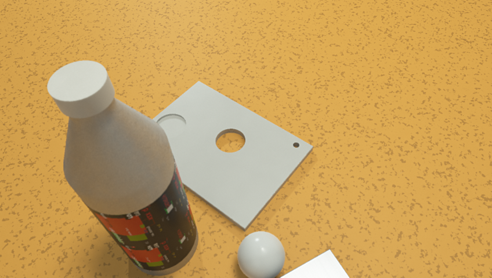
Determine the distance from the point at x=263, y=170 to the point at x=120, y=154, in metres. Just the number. 0.21
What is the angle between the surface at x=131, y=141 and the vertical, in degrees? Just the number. 26
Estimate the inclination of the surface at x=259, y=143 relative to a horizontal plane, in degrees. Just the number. 0
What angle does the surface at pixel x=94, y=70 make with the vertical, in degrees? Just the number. 90
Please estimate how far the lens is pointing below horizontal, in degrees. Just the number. 53
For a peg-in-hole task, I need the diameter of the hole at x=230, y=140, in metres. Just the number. 0.03
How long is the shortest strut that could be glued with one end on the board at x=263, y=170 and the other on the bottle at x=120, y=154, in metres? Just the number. 0.02
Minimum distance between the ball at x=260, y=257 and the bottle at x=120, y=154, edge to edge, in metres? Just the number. 0.04
